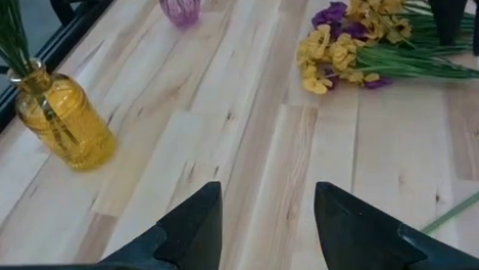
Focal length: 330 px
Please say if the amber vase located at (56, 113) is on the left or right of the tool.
Left, judging by the image.
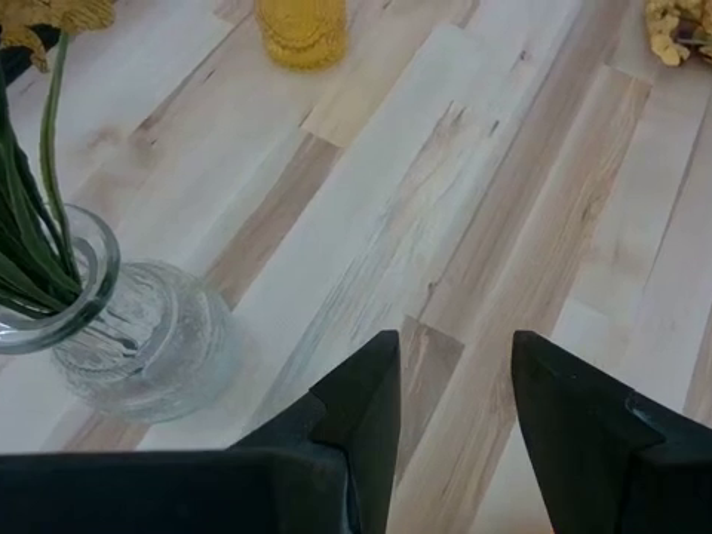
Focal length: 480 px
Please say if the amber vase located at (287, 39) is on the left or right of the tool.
Left, judging by the image.
